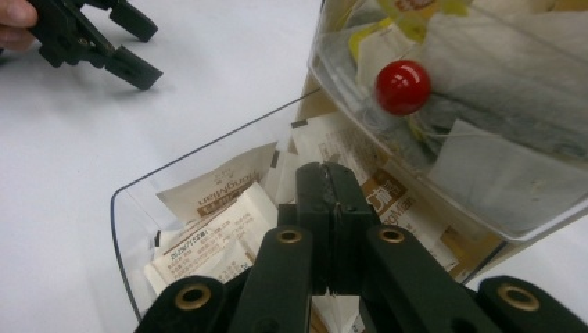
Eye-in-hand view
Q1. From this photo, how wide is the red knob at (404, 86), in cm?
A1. About 1.6 centimetres across.

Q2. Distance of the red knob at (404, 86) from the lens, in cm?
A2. Roughly 9.1 centimetres from the viewpoint.

